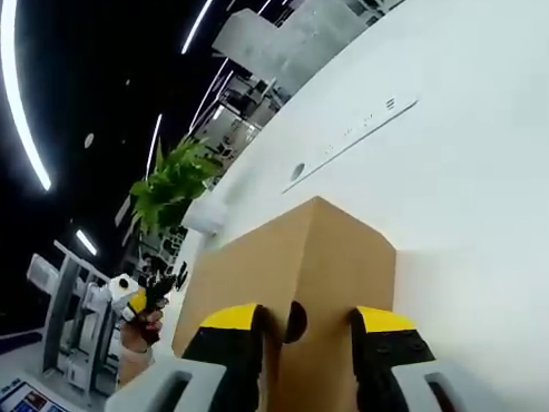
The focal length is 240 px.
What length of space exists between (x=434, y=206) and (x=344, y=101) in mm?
338

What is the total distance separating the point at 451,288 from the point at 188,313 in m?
0.28

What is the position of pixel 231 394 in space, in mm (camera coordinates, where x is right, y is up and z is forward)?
(-14, -53, 50)

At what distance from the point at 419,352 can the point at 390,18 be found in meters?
0.79

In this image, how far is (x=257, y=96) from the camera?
17.041 feet

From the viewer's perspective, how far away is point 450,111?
6.98 inches

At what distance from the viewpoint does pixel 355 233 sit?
13.9 centimetres

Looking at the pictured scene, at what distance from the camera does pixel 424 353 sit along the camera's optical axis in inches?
2.30

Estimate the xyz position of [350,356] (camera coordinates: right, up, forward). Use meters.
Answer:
(0.038, -0.081, 0.102)

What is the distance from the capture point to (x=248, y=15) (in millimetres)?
3921

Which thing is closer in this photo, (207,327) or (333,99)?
(207,327)

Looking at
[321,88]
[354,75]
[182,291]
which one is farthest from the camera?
[182,291]

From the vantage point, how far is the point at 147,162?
487.4 cm

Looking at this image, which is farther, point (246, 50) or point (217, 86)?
point (217, 86)

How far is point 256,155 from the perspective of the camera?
34.13 inches

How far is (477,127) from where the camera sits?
14.2 centimetres

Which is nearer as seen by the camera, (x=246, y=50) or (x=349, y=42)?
(x=349, y=42)

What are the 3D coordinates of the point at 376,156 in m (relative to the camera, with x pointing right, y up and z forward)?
(0.122, 0.060, 0.258)

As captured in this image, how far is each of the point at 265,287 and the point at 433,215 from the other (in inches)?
5.55

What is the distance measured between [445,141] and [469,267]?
12.4 centimetres

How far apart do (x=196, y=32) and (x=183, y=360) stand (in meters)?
4.76

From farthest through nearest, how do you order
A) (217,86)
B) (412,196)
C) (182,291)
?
(217,86), (182,291), (412,196)

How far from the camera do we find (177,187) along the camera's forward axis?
686mm
